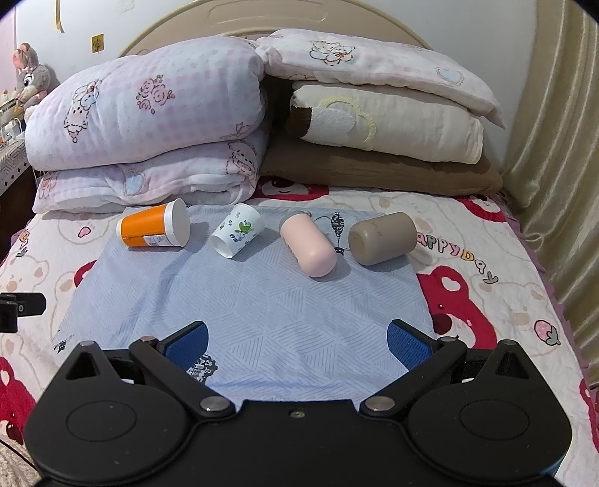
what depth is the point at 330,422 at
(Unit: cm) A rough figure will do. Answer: approximately 5 centimetres
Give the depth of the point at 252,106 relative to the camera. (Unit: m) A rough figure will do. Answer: approximately 0.48 metres
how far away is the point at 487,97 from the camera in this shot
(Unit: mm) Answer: approximately 479 millimetres
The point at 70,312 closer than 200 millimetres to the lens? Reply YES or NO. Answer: NO
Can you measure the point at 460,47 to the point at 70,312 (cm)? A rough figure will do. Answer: approximately 141 centimetres
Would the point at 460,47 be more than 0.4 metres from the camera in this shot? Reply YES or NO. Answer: YES
